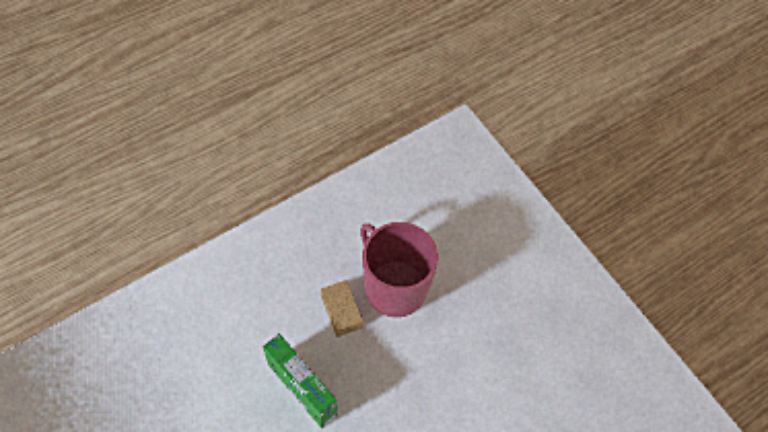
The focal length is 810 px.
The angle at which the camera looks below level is 62 degrees.
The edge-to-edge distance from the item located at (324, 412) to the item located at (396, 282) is 127 mm.
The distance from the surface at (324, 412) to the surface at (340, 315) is 146 mm.
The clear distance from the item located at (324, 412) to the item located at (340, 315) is 66 mm.
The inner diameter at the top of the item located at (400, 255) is 88 mm.
